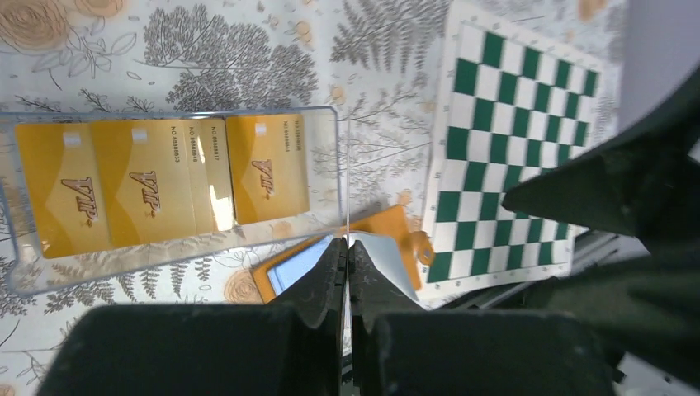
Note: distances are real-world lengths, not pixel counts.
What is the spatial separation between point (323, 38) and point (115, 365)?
316 millimetres

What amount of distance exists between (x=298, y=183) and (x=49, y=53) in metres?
0.184

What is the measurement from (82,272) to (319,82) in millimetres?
232

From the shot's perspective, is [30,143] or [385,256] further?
[385,256]

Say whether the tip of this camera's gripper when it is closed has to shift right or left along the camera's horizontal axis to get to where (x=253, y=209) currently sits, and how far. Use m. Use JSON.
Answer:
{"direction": "left", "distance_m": 0.078}

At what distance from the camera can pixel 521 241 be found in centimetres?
50.6

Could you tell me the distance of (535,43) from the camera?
44.6 cm

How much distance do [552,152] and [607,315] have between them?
1.441 feet

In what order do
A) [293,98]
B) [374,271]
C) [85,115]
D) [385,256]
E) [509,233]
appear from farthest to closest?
[509,233]
[385,256]
[293,98]
[85,115]
[374,271]

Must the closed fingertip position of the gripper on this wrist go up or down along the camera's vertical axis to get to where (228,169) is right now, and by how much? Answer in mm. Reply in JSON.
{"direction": "up", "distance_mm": 43}

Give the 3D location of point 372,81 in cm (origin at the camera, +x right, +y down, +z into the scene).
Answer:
(2.0, -11.5, 33.7)

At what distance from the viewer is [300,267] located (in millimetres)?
323

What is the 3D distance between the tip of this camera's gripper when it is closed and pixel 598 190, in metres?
0.146

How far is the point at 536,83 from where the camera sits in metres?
0.462

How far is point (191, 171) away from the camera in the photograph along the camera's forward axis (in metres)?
0.256

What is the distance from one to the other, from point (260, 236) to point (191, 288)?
2.70 inches

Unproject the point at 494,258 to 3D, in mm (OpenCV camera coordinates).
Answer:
(193, 77, 480)

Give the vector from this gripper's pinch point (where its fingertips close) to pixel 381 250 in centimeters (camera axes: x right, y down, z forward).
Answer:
(2.9, 2.6, 17.6)

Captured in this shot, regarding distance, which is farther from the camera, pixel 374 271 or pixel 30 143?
pixel 30 143

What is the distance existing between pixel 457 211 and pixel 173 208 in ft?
1.012

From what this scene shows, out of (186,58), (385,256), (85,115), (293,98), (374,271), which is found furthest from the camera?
(385,256)

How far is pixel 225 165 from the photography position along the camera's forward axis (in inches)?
10.63

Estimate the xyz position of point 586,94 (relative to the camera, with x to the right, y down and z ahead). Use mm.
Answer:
(350, -160, 523)

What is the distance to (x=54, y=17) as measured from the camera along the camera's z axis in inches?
8.53

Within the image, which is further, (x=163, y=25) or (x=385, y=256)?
(x=385, y=256)

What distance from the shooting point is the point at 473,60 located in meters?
0.398

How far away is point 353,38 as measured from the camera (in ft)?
1.049
